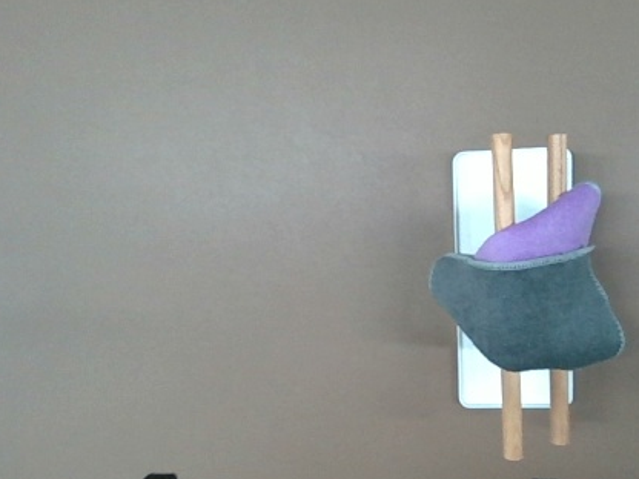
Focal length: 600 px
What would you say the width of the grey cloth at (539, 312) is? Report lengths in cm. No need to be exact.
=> 8 cm
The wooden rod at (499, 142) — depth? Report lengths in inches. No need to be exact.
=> 17 in
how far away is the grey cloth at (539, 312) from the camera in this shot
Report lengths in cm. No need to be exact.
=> 43 cm
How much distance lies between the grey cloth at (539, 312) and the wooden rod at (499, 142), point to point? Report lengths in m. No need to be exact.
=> 0.12 m
